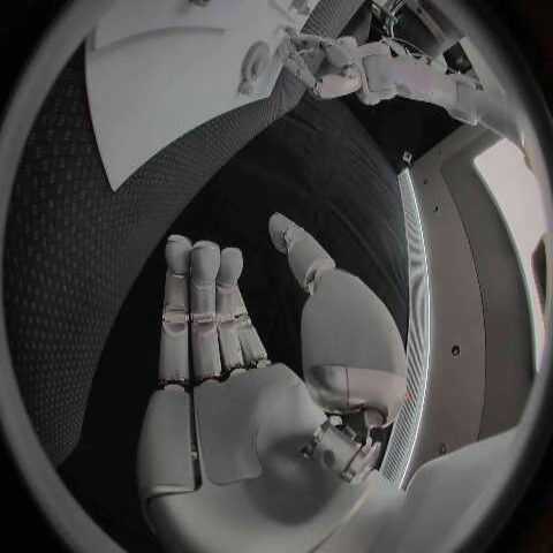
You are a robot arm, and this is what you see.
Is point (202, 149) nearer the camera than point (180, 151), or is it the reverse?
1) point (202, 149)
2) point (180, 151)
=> 2) point (180, 151)
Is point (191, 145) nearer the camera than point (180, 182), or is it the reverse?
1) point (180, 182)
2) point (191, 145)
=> 2) point (191, 145)
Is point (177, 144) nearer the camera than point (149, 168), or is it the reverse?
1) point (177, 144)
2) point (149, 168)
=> 2) point (149, 168)
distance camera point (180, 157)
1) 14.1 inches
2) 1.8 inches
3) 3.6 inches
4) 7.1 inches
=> 4) 7.1 inches
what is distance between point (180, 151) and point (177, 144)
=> 0.6 inches
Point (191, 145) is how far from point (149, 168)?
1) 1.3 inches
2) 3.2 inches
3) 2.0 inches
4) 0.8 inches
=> 2) 3.2 inches
